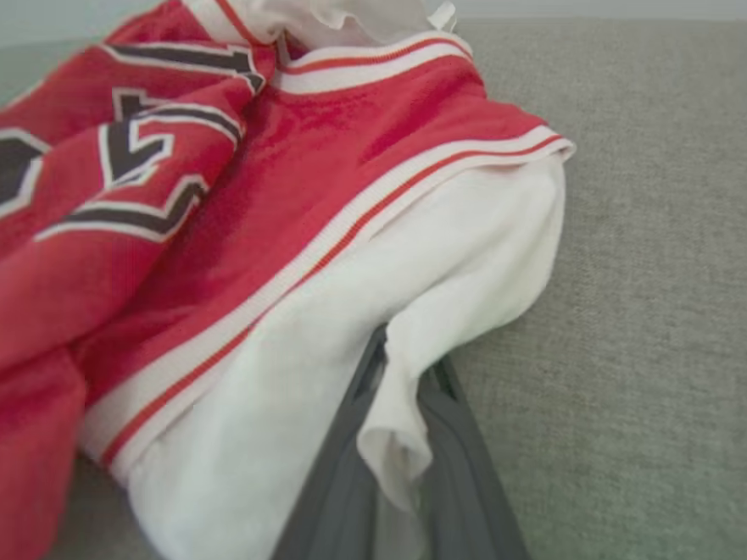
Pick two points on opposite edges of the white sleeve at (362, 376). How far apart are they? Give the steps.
True size ≈ 11.5 cm
Endpoints: (148, 534), (559, 232)
Size in pixels = √((559 − 148)² + (534 − 232)²) = 510 px
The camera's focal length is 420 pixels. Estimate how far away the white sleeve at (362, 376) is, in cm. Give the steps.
Distance from the camera = focal length × true size ÷ size in pixels = 420 × 11.5 ÷ 510 = 9.5 cm
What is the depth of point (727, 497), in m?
0.082
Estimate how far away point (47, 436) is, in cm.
7.6
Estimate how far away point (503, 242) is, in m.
0.105
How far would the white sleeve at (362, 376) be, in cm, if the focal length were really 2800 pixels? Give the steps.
Distance from the camera = focal length × true size ÷ size in pixels = 2800 × 11.5 ÷ 510 = 63.1 cm
